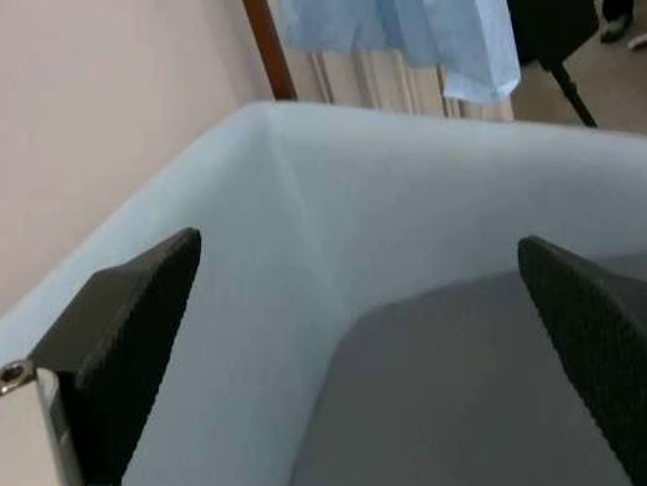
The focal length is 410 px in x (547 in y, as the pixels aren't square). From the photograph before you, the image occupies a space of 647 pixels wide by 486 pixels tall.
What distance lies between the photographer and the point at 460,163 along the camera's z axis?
621 mm

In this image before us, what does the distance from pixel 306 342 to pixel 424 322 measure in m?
0.209

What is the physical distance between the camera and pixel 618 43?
216.5 centimetres

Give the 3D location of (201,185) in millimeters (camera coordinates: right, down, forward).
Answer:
(-175, -61, 582)

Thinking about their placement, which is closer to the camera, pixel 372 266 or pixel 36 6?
pixel 36 6

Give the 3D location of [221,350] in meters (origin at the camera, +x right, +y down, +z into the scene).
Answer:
(-0.141, 0.111, 0.557)

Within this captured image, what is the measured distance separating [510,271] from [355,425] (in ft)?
1.038

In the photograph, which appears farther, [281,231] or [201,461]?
[281,231]

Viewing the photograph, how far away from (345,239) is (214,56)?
36.2cm

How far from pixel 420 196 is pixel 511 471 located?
329 mm

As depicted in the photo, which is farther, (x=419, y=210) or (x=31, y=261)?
(x=419, y=210)

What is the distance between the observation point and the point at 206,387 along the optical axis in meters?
0.525

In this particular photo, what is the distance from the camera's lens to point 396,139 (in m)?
0.651

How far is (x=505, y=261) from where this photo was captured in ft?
2.151

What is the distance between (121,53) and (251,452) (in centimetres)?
49.0

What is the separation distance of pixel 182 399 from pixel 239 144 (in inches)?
12.08

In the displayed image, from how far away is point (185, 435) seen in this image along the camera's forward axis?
486 mm

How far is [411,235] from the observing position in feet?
2.321

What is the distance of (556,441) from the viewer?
49.5 cm

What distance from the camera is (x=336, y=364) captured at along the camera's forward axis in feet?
2.472

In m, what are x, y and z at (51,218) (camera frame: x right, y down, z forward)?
(-0.349, -0.024, 0.518)
